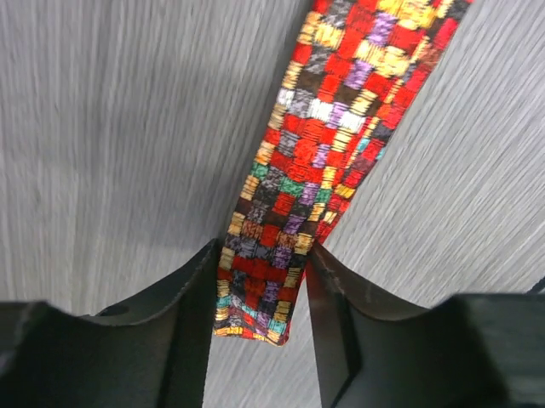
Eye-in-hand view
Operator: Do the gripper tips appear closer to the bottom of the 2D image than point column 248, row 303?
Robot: no
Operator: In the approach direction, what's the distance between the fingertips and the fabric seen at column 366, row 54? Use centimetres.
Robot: 1.9
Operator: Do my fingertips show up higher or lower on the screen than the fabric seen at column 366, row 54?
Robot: lower
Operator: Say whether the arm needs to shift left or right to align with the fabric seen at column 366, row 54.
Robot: right
